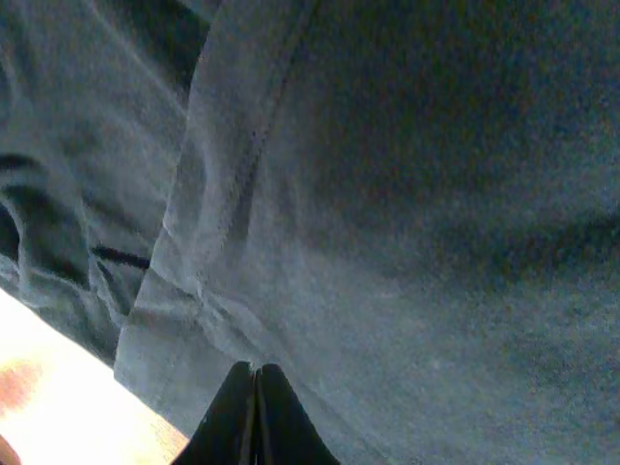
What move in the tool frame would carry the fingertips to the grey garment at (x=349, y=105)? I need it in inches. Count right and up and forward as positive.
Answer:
0.9, 2.3, 1.2
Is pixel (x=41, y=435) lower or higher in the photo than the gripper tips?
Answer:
lower
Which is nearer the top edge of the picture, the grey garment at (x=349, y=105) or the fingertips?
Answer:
the grey garment at (x=349, y=105)
